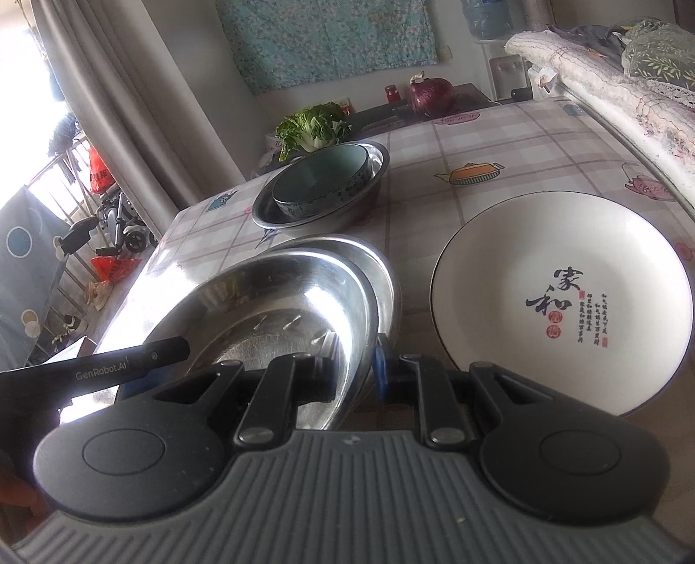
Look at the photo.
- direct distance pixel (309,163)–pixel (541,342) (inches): 12.8
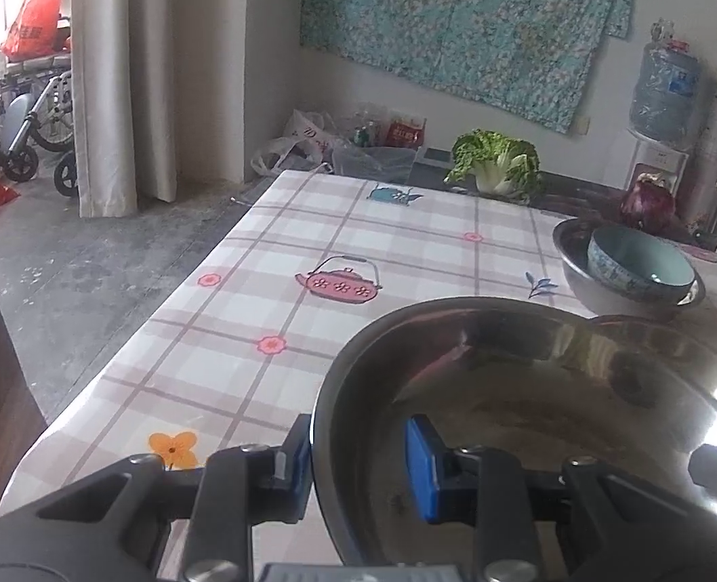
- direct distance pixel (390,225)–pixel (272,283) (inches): 6.9
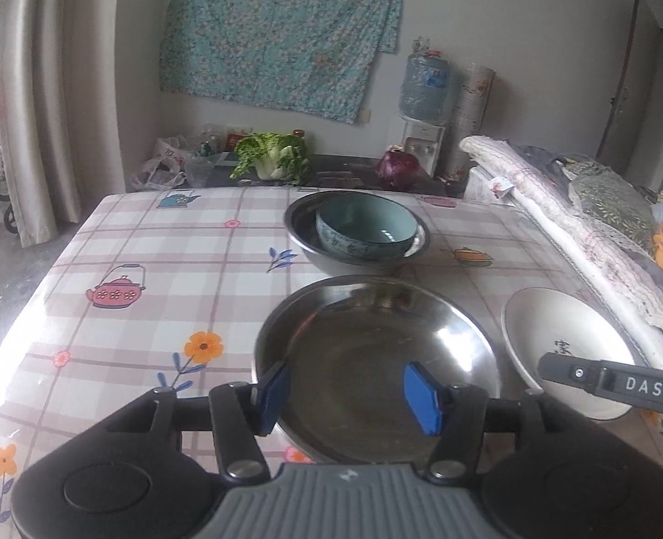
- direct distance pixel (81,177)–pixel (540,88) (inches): 113.3
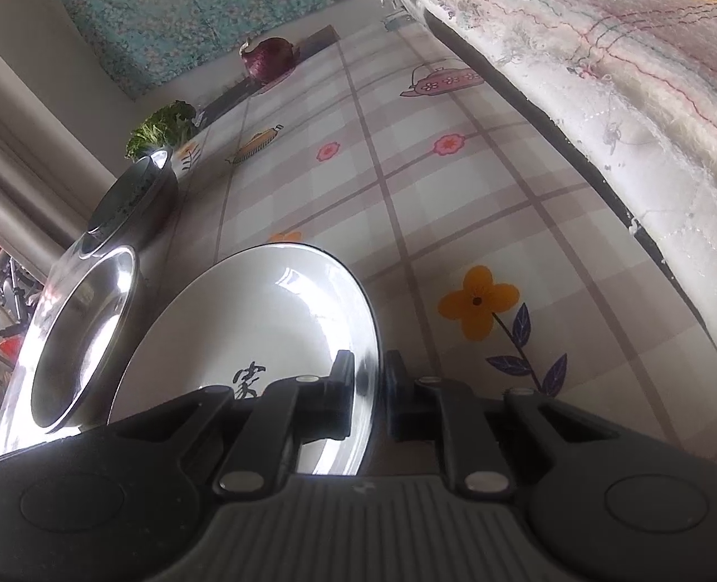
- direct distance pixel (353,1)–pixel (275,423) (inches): 87.6
